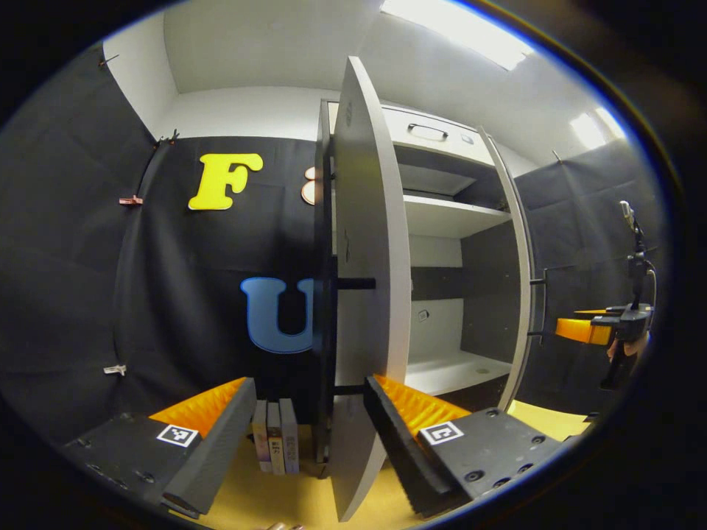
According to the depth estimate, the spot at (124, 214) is 566 mm from the camera.
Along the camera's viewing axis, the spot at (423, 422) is 80 mm out.
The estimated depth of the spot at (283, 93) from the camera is 1132 mm.
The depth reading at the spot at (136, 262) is 597 mm.
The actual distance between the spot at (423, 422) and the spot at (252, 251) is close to 861 mm.
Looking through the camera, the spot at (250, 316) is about 772 mm away.
